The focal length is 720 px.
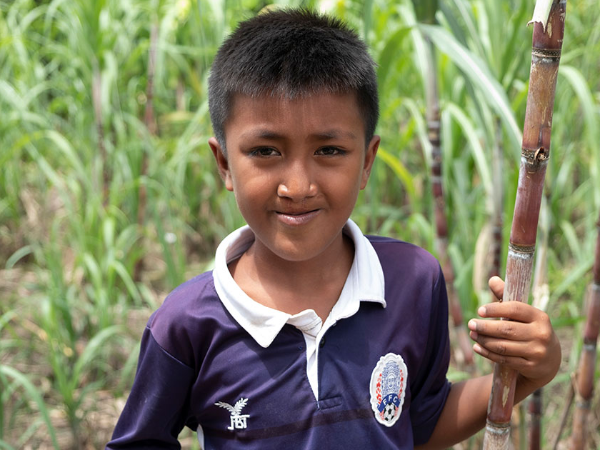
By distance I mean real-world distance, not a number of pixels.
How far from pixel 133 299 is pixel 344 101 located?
5.14ft

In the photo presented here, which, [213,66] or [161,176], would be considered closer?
[213,66]

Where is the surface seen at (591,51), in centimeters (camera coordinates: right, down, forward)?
(78, -46, 190)

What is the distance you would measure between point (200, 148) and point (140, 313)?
23.6 inches

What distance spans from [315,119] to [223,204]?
1.43m

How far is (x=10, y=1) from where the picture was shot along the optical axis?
10.4 ft

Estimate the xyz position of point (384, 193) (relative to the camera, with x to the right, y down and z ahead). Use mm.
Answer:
(300, -110, 2527)

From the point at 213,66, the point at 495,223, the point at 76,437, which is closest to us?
the point at 213,66

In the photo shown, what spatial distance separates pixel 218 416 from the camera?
0.92 m

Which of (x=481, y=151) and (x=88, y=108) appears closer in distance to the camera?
(x=481, y=151)

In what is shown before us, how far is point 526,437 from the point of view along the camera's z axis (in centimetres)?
119

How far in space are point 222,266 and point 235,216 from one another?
80cm

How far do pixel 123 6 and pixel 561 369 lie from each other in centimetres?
185

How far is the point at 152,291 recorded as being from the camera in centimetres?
244

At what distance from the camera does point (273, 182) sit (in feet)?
2.76

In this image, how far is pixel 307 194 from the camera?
830 millimetres

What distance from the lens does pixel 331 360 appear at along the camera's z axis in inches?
35.5

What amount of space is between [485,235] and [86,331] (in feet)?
4.01

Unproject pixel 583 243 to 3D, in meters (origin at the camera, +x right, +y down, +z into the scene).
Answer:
(0.90, 0.06, 2.26)

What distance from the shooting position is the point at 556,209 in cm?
205

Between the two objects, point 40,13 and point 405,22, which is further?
point 40,13

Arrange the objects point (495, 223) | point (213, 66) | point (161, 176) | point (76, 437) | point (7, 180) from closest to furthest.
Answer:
point (213, 66) → point (495, 223) → point (76, 437) → point (161, 176) → point (7, 180)

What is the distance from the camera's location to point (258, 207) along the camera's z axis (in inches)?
33.7
